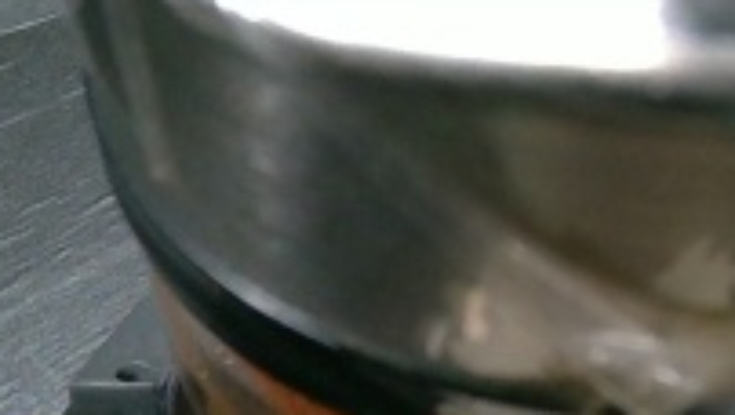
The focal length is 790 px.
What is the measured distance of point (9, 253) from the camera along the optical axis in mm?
185

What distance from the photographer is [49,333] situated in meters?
0.17

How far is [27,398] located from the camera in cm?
15.8

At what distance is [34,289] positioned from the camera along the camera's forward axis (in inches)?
7.00

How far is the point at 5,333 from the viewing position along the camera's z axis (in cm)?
17.0
